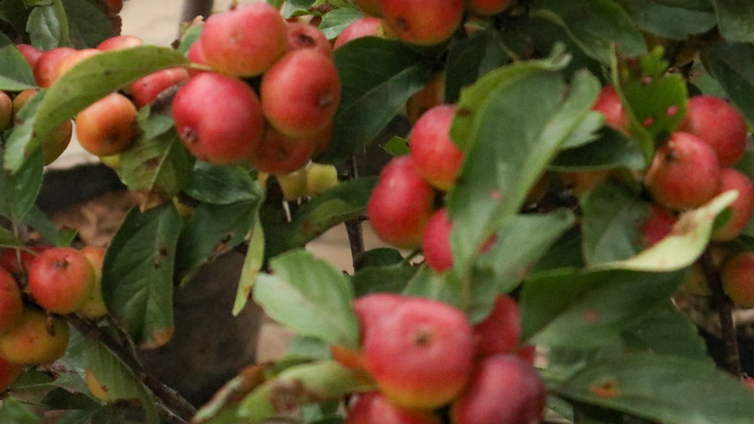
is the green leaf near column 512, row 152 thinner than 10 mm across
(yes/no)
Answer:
No
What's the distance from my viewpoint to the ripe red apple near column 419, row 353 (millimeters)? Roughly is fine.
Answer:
Its depth is about 370 mm.
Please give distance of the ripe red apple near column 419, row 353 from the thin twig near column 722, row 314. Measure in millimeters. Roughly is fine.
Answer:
~166 mm
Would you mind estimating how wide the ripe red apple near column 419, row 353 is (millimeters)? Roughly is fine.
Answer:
Around 29 mm, I'd say.
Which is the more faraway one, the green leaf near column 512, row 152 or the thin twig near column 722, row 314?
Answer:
The thin twig is the more distant one.
